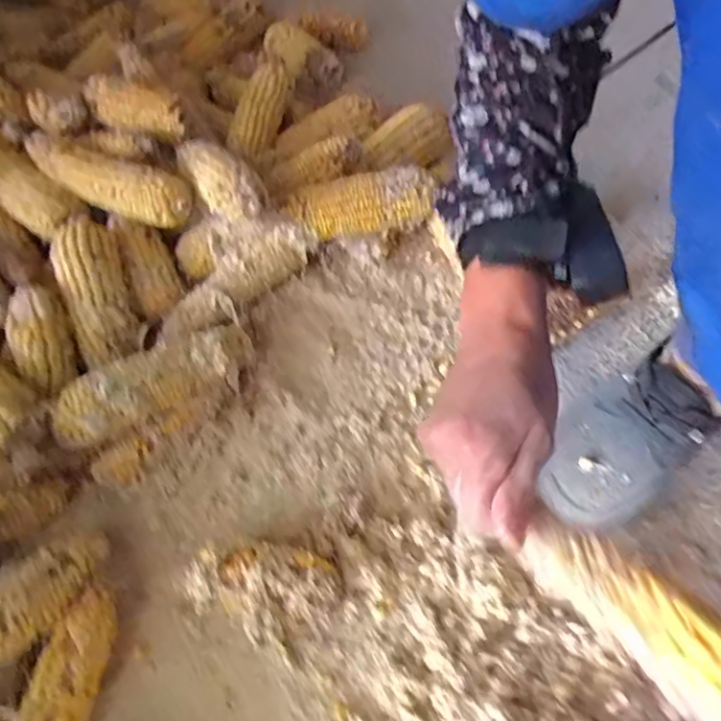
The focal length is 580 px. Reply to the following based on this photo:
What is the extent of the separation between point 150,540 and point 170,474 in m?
0.055

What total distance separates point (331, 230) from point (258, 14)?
0.530m

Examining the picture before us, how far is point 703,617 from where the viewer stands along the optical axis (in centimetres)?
26.2

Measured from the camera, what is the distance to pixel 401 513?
1.527 ft

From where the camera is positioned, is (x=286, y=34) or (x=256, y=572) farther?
(x=286, y=34)

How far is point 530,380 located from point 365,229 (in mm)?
324

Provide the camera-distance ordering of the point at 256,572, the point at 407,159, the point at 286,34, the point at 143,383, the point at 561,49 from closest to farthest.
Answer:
1. the point at 561,49
2. the point at 256,572
3. the point at 143,383
4. the point at 407,159
5. the point at 286,34

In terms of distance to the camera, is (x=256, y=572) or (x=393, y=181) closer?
(x=256, y=572)

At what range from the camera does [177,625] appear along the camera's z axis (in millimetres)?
438

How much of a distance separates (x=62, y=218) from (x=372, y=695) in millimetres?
509

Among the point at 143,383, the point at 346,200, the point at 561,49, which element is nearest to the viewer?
the point at 561,49

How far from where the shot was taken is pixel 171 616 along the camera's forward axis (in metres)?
0.442

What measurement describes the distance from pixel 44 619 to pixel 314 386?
10.65 inches

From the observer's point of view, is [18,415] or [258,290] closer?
[18,415]

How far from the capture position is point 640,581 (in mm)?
274

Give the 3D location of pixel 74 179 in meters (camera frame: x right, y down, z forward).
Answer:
(-0.286, -0.181, 0.584)

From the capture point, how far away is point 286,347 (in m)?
0.580

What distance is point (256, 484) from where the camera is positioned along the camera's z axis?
49.5cm

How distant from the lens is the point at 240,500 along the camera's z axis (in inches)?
19.43

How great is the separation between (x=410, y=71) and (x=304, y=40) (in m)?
0.172

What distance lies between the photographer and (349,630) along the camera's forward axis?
1.425 feet

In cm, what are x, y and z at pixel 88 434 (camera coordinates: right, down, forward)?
(-21.6, 5.9, 46.7)

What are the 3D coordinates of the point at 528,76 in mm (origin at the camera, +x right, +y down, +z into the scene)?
(97, -164, 331)
